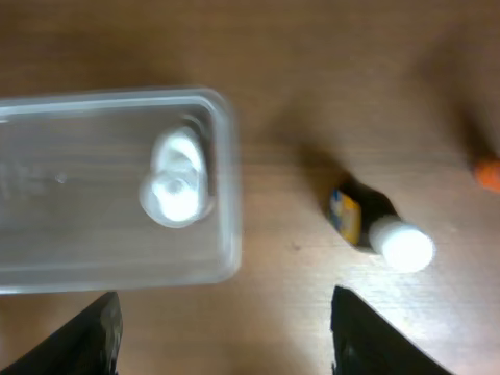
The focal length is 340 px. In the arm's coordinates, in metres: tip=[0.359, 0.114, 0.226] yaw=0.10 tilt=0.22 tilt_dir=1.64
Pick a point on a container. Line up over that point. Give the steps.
Container: at (16, 218)
Spot straight below the gripper: (213, 172)
Error right in the picture ≈ -0.196 m
Error up in the picture ≈ -0.048 m
Picture right, in the arm's axes = (cos(yaw), sin(yaw)) = (cos(0.10), sin(0.10)) = (0.995, 0.100)
Picture up, in the arm's axes = (-sin(yaw), cos(yaw)) = (-0.100, 0.995)
Move = error right · picture right + error up · picture up = -0.196 · (0.995, 0.100) + (-0.048) · (-0.100, 0.995) = (-0.190, -0.067) m
Goal = tip + move = (0.359, 0.114) + (-0.190, -0.067) = (0.169, 0.047) m
Length of the move = √((-0.190)² + (-0.067)²) = 0.201 m
Lined up to begin with (within 0.02 m)? 0.201 ≥ 0.02, so no
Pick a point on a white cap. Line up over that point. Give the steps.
White cap: at (405, 246)
Spot straight below the gripper: (213, 172)
Error right in the picture ≈ 0.127 m
Error up in the picture ≈ -0.030 m
Picture right, in the arm's axes = (cos(yaw), sin(yaw)) = (cos(0.10), sin(0.10)) = (0.995, 0.100)
Picture up, in the arm's axes = (-sin(yaw), cos(yaw)) = (-0.100, 0.995)
Move = error right · picture right + error up · picture up = 0.127 · (0.995, 0.100) + (-0.030) · (-0.100, 0.995) = (0.129, -0.017) m
Goal = tip + move = (0.359, 0.114) + (0.129, -0.017) = (0.488, 0.097) m
Length of the move = √(0.129² + (-0.017)²) = 0.130 m
Lined up to begin with (within 0.02 m)? 0.130 ≥ 0.02, so no
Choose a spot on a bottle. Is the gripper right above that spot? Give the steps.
Bottle: at (366, 220)
Spot straight below the gripper: (213, 172)
Error right in the picture ≈ 0.117 m
Error up in the picture ≈ -0.024 m
Picture right, in the arm's axes = (cos(yaw), sin(yaw)) = (cos(0.10), sin(0.10)) = (0.995, 0.100)
Picture up, in the arm's axes = (-sin(yaw), cos(yaw)) = (-0.100, 0.995)
Move = error right · picture right + error up · picture up = 0.117 · (0.995, 0.100) + (-0.024) · (-0.100, 0.995) = (0.119, -0.012) m
Goal = tip + move = (0.359, 0.114) + (0.119, -0.012) = (0.478, 0.102) m
Length of the move = √(0.119² + (-0.012)²) = 0.120 m
Lined up (within 0.02 m)? 0.120 ≥ 0.02, so no
